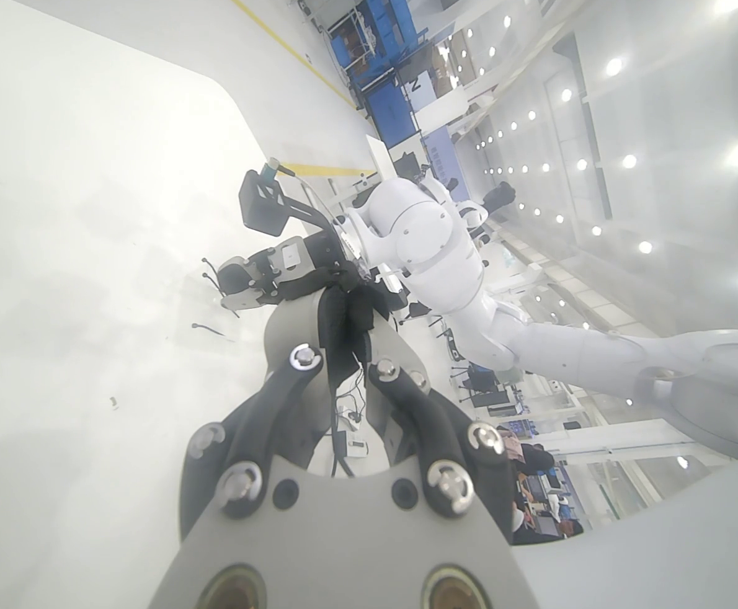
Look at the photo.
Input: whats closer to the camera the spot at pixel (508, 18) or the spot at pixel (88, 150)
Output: the spot at pixel (88, 150)
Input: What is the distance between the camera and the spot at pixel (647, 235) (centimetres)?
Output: about 428 cm
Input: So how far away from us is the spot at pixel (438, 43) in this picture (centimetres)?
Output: about 514 cm
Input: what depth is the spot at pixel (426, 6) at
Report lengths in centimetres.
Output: about 474 cm
